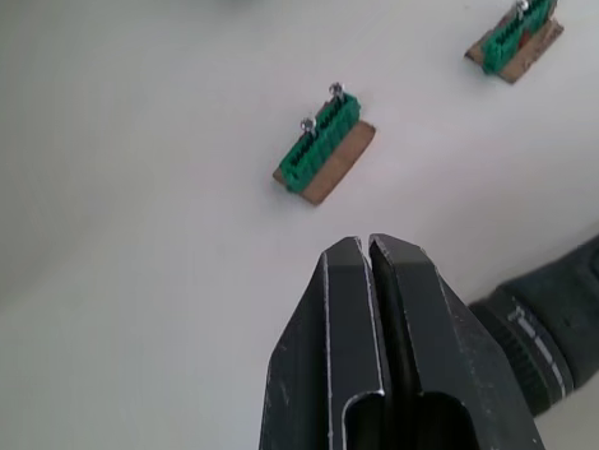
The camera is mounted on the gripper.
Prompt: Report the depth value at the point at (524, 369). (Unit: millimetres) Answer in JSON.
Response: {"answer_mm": 141}

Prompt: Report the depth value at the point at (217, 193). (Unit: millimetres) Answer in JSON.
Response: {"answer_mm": 223}

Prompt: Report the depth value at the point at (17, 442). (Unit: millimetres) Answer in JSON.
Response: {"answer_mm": 196}

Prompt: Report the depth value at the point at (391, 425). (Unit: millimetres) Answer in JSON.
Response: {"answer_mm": 63}

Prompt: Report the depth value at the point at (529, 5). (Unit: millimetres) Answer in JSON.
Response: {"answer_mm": 216}

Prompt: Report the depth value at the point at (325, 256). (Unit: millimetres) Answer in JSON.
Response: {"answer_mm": 84}

